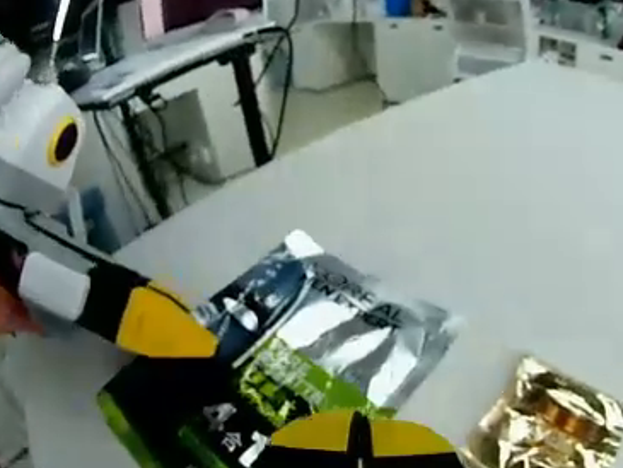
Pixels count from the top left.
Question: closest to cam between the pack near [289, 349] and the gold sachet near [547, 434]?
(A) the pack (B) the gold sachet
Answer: (B)

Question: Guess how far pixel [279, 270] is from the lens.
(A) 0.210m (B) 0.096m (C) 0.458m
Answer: (A)

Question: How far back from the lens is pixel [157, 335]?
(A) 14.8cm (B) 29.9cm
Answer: (A)

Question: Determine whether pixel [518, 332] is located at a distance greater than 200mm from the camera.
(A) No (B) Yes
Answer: (A)

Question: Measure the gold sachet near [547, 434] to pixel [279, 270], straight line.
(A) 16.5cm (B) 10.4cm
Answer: (A)

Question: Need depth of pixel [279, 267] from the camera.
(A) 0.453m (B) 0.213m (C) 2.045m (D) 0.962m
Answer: (B)

